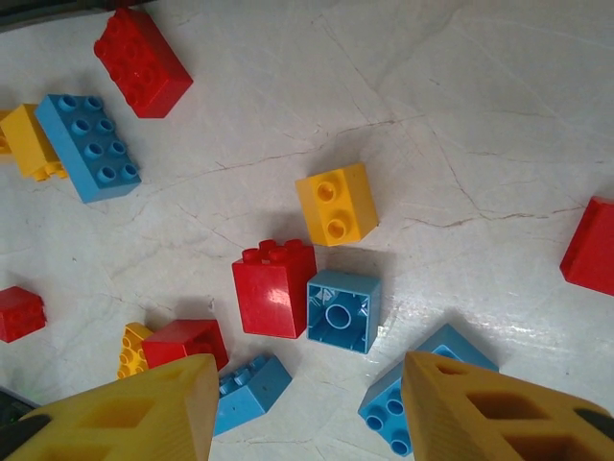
Q: In a mirrored, selfie-style preview of this shot, which way from the small blue brick at pixel (x=80, y=132) is the yellow brick at pixel (x=340, y=213): left or right?
A: left
Q: Sweeping across the image from its right edge, which of the small blue brick at pixel (x=80, y=132) or the yellow brick at pixel (x=340, y=213) would the gripper draw level with first?
A: the yellow brick
